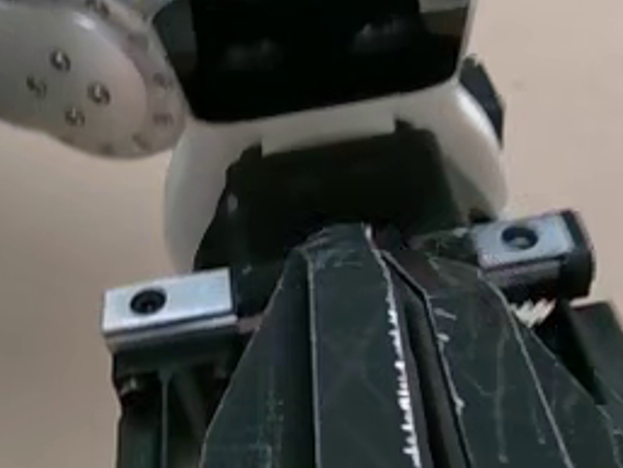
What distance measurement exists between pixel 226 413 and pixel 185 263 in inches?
4.54

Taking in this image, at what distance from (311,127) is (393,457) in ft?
0.30

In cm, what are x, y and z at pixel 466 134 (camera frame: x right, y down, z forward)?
(2.6, -1.7, 15.9)

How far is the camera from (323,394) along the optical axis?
6.7 centimetres

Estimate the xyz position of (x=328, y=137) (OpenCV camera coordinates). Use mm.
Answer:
(3, -16, 153)

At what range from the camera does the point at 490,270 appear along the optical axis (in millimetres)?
138

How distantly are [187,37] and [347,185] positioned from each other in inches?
1.70

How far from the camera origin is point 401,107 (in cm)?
14.9

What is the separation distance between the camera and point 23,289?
0.32 meters

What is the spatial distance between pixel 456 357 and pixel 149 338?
6.4 cm

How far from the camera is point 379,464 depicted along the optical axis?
6.2 cm

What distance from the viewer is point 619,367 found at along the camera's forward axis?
11.9cm

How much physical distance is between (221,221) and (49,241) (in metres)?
0.18

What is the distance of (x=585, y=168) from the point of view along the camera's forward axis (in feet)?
1.24

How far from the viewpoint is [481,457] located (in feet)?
0.21

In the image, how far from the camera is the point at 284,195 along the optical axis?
15.3 cm

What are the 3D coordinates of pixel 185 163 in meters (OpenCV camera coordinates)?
(-0.022, -0.012, 0.166)

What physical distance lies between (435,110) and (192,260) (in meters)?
0.06

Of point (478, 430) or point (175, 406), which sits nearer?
point (478, 430)
